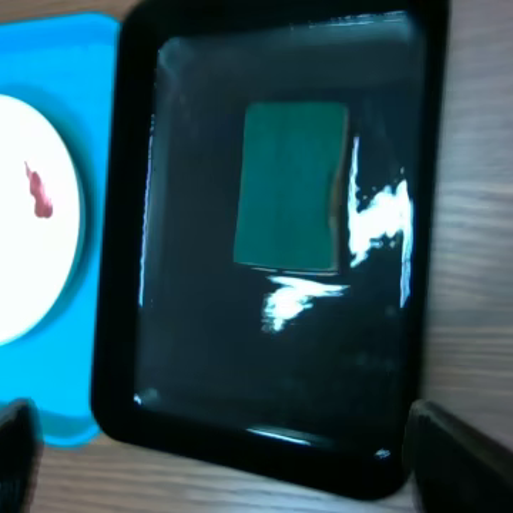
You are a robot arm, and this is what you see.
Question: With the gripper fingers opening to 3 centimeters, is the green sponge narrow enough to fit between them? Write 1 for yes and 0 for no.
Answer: 0

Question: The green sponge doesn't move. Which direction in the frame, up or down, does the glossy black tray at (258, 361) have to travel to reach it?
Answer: up

